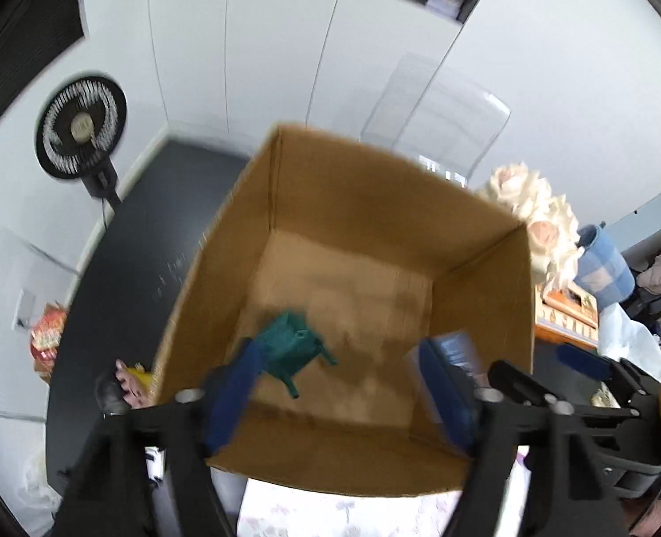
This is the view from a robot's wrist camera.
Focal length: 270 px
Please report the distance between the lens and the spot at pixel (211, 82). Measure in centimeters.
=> about 78.1 cm
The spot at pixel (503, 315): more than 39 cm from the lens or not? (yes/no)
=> no
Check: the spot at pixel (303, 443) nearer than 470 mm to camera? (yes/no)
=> yes
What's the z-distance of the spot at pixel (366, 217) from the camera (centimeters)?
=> about 31.7 cm
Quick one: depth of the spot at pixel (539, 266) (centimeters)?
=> about 28.3 cm
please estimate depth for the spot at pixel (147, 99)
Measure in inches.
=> about 34.7 in
